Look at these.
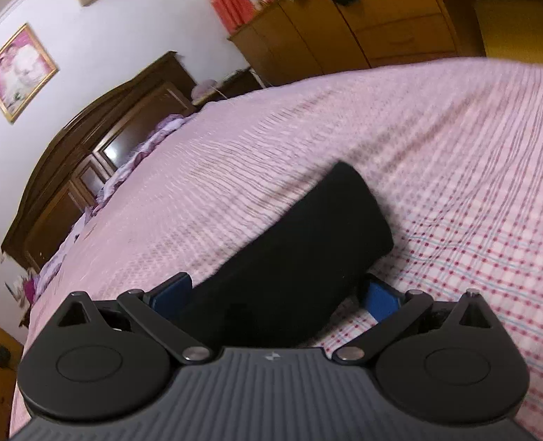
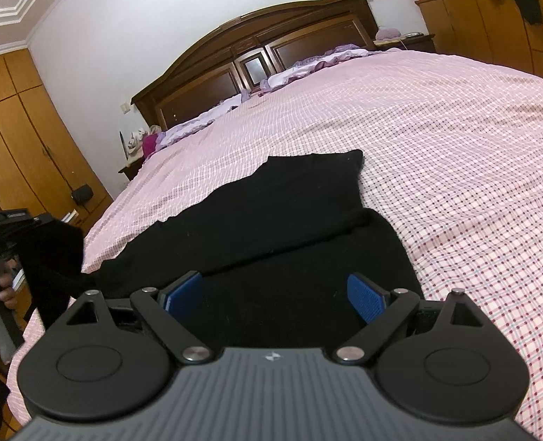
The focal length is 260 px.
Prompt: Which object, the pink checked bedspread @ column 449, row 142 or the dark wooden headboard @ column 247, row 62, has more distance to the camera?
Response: the dark wooden headboard

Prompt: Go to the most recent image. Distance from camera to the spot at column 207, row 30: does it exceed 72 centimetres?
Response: yes

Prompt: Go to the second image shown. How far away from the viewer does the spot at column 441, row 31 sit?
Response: roughly 136.7 centimetres

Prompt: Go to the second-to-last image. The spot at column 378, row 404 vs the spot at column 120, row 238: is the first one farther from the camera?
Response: no

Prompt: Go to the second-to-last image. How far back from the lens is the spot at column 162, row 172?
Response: roughly 64.6 centimetres

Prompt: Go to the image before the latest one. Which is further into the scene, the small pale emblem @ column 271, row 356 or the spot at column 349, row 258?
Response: the spot at column 349, row 258

